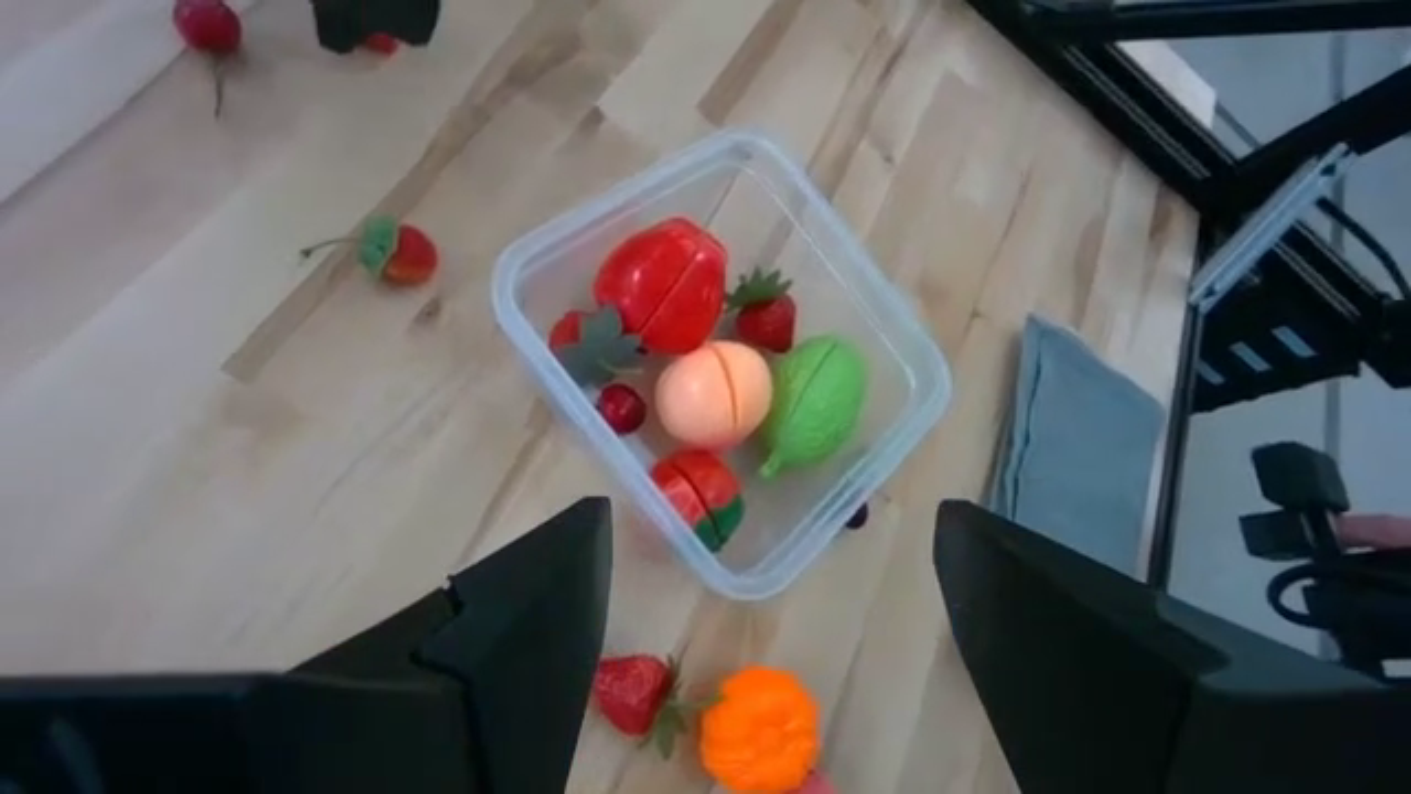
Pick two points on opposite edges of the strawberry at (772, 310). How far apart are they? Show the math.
Physical span ≈ 2.9 cm
Edges: (737, 310), (794, 310)
Apparent span = 794 − 737 = 57 px
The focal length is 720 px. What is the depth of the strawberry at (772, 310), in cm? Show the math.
Depth = focal length × physical span / apparent span = 720 × 2.9 / 57 = 36.6 cm
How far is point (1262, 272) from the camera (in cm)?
63.5
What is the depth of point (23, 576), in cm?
23.5
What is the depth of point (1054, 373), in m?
0.462
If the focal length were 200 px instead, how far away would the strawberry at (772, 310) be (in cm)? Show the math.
Depth = focal length × physical span / apparent span = 200 × 2.9 / 57 = 10.2 cm
